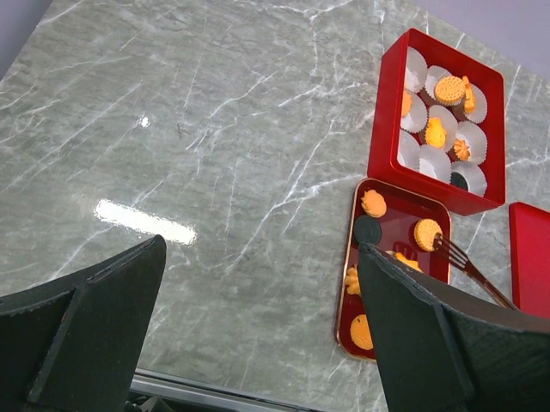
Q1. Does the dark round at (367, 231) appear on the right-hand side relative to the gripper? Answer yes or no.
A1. Yes

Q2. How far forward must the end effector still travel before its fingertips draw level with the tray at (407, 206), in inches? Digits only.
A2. 9.6

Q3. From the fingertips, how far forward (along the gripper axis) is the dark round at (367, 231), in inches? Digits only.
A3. 7.3

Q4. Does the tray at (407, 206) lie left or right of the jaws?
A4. right

